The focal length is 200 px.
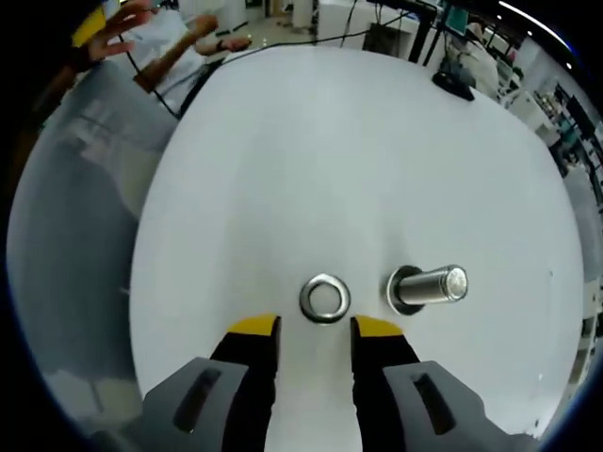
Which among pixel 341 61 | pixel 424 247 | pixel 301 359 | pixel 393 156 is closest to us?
pixel 301 359

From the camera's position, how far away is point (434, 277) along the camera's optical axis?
83mm

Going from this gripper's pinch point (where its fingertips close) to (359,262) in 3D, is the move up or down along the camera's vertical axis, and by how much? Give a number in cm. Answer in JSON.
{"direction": "up", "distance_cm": 3.8}

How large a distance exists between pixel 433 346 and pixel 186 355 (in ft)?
0.660

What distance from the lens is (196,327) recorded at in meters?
0.124

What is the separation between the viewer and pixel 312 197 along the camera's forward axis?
160mm

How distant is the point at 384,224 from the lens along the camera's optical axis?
15.3 cm

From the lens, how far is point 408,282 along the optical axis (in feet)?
0.370

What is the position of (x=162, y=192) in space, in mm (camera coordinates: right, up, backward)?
(-149, 38, -161)

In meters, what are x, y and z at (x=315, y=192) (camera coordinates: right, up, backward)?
(0.005, 0.031, -0.161)

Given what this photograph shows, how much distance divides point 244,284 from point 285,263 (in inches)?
1.36

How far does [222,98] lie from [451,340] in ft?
1.234

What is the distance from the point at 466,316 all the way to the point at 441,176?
0.143 metres

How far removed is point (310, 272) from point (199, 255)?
0.089 m

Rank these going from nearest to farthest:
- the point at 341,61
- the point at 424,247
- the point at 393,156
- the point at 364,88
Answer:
the point at 424,247 < the point at 393,156 < the point at 364,88 < the point at 341,61

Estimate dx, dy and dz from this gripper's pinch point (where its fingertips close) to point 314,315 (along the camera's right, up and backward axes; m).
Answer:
(0.000, 0.002, -0.004)

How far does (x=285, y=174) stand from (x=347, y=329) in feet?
0.435

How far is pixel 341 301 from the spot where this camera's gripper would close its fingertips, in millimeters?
23

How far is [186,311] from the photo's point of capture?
127mm

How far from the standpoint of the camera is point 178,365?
111 millimetres

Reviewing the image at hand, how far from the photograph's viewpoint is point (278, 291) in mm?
135

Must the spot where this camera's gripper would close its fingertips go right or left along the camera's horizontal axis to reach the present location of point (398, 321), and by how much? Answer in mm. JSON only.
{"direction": "right", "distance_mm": 63}

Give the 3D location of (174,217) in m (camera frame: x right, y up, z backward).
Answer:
(-0.122, 0.011, -0.152)

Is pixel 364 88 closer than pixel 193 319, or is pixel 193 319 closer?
pixel 193 319

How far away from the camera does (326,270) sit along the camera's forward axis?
14.1 centimetres

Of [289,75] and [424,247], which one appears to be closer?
[424,247]
